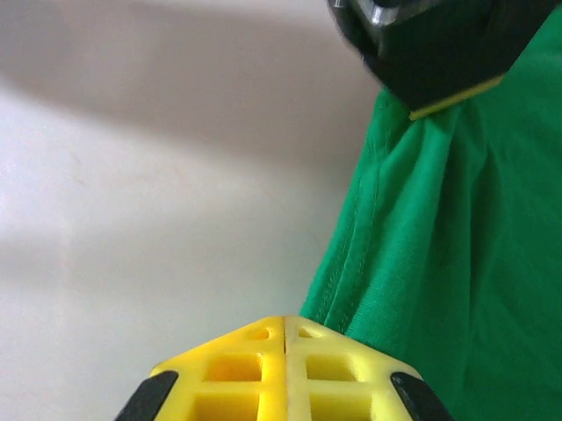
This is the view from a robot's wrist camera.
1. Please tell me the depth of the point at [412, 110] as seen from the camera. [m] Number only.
0.13
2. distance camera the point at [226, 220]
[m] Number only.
0.22
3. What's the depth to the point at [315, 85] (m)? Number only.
0.26
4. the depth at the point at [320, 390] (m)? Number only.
0.06
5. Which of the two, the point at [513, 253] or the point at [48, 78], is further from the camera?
point at [48, 78]
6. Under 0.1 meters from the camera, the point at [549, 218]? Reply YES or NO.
NO
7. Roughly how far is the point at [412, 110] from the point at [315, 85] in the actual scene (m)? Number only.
0.14
